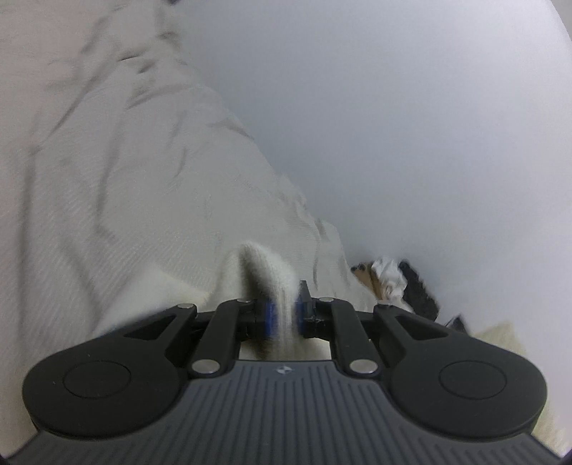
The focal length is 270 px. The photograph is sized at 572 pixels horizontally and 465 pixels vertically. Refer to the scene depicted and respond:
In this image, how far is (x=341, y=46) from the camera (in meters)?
0.929

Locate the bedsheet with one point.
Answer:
(125, 200)

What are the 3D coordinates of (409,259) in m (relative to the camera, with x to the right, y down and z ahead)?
(0.653, 0.173, 1.312)

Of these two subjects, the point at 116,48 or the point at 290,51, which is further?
the point at 290,51

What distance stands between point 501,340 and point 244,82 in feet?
5.248

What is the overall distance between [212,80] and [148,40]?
717mm

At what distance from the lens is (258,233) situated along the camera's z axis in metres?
0.457

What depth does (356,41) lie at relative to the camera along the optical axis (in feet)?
2.978

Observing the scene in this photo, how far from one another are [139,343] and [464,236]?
59.93 inches

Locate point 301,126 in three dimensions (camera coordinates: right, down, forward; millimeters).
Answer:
(69, -427, 1100)

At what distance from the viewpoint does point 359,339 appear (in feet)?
0.244

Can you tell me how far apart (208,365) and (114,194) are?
246 mm

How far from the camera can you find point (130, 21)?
0.346 meters

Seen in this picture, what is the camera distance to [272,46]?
3.165 ft

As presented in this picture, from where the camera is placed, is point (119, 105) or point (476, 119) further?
point (476, 119)

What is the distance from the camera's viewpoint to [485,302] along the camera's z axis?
114.1 centimetres

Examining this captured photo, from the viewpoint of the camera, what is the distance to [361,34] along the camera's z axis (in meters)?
0.890
